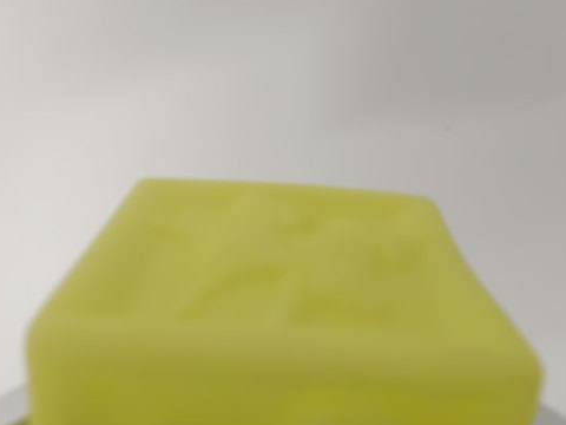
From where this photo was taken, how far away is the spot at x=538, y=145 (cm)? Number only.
20.5
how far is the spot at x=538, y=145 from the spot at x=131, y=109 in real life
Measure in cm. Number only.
13.8
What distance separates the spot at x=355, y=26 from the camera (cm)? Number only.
19.1
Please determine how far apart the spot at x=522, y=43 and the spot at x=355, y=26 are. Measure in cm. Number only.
5.5
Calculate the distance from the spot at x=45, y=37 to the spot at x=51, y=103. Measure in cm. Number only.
2.1
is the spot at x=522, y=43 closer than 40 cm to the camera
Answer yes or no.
yes
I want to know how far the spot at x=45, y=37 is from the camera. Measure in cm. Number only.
19.0
